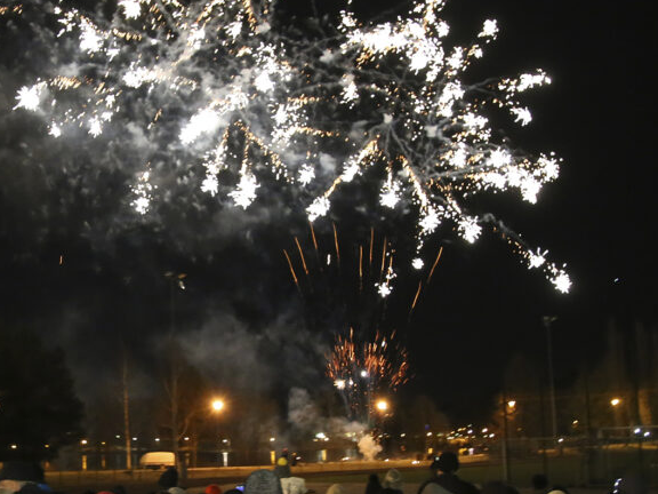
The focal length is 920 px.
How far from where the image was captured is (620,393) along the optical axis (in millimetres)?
80155

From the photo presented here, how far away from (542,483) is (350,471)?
3640cm

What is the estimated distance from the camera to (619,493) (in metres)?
9.49

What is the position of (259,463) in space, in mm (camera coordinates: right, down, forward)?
(-4407, 13871, 57673)

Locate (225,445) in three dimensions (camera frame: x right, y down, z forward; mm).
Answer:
(-8364, 16104, 72948)

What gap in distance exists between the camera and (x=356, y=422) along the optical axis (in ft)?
254

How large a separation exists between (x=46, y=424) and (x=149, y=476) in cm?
736

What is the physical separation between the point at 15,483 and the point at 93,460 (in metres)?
61.8

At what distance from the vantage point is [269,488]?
6462 millimetres

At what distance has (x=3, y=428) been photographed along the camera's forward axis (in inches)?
1626

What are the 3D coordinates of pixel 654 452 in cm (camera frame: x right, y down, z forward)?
(911, 586, 2686)

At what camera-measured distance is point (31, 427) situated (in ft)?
138

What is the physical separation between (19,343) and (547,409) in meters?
44.7

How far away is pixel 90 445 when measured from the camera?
71.5 meters

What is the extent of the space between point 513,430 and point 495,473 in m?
48.7

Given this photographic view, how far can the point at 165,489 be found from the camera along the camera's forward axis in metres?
10.0

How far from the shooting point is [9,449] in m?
40.7

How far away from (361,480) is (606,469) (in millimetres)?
12920
